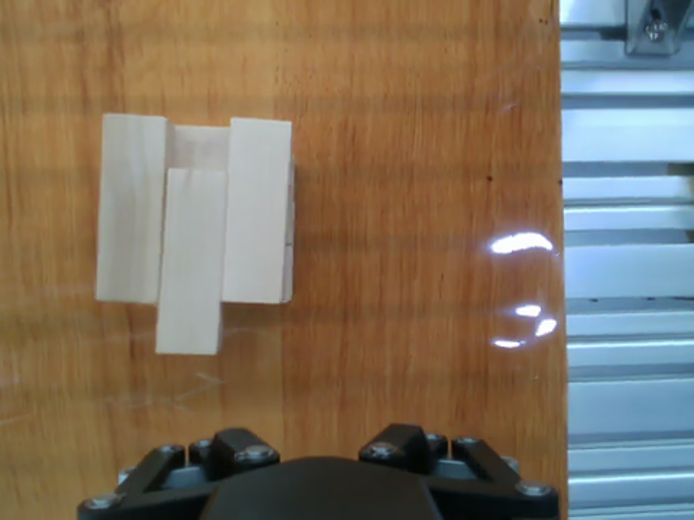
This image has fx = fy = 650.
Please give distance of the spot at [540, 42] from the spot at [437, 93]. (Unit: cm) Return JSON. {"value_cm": 6.5}
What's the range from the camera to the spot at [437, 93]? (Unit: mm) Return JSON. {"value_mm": 369}
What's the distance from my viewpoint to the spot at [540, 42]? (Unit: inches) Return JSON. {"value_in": 14.7}
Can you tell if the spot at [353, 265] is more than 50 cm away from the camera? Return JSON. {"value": false}
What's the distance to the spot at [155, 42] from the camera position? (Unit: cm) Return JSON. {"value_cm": 35.6}
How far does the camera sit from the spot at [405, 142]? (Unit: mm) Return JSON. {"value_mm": 369}
